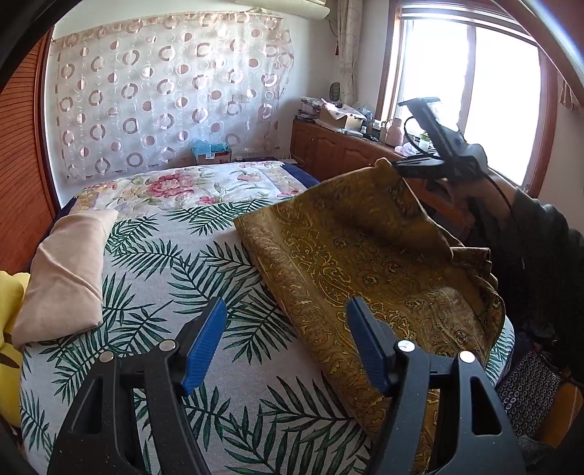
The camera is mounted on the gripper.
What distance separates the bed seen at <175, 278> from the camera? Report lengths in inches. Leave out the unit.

9.4

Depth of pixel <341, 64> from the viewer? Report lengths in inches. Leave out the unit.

65.6

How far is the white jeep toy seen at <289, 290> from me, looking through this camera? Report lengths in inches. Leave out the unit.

not in the image

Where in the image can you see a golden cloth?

<365, 263>

